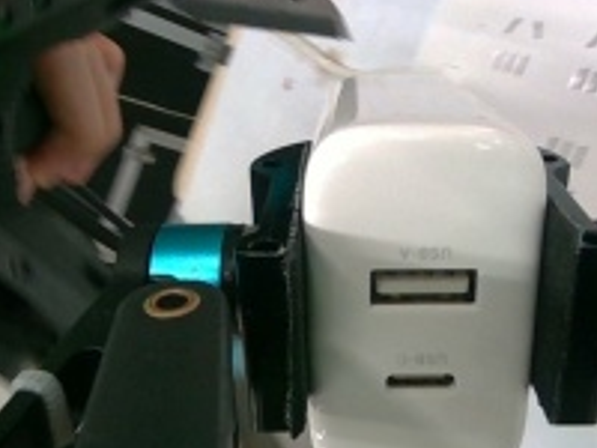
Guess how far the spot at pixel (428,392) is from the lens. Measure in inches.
3.7 in
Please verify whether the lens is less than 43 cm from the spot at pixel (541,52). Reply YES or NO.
YES
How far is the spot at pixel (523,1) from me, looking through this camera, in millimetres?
242 mm
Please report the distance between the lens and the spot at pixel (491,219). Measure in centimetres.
8.5 cm
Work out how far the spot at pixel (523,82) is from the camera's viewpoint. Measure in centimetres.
23.3 cm
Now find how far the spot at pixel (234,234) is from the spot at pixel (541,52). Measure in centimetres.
17.9 cm
